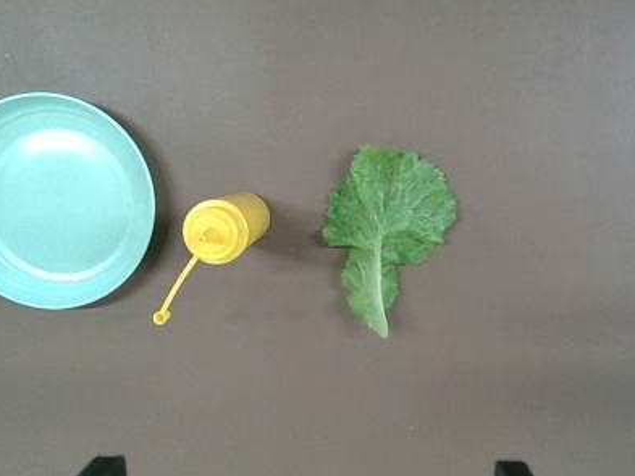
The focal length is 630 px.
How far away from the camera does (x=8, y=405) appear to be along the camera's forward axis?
64.1 centimetres

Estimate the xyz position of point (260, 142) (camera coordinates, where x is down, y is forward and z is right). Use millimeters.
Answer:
(-89, 591, -52)

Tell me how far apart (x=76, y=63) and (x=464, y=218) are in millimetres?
389

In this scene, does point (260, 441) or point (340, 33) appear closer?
point (340, 33)

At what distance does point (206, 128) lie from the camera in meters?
0.592

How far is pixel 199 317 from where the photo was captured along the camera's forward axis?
616mm

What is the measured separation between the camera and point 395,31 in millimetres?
570

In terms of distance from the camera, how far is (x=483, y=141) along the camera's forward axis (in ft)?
1.893

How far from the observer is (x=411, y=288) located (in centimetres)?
59.9

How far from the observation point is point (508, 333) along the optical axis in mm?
599

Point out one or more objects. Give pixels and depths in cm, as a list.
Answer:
- yellow squeeze bottle (227, 223): 45.1 cm
- mint green plate (47, 200): 60.4 cm
- green lettuce leaf (390, 220): 57.3 cm

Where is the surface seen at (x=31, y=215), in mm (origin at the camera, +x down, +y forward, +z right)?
(-21, 606, -269)

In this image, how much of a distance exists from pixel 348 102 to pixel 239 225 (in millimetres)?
189

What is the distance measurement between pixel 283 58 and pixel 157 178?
6.41 inches

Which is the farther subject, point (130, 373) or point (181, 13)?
point (130, 373)

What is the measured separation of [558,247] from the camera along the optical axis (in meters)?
0.585

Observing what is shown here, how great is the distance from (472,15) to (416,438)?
410 millimetres
